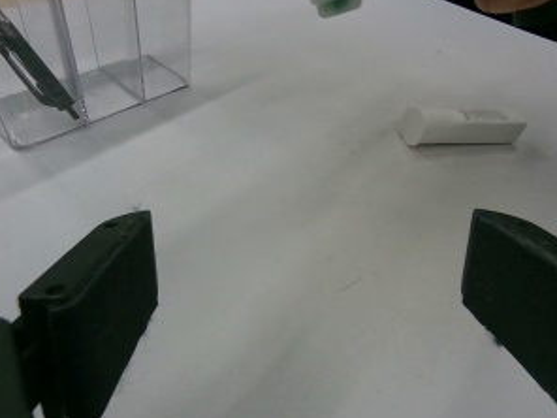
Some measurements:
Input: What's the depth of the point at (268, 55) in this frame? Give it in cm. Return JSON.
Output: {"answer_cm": 35.3}
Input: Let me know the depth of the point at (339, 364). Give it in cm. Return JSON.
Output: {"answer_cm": 17.1}
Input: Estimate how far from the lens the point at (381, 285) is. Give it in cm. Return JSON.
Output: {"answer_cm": 20.2}
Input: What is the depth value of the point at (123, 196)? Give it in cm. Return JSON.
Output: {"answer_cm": 21.8}
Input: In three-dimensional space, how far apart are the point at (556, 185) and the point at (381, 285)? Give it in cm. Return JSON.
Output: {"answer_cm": 16.9}
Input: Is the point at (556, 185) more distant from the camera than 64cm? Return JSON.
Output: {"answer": false}
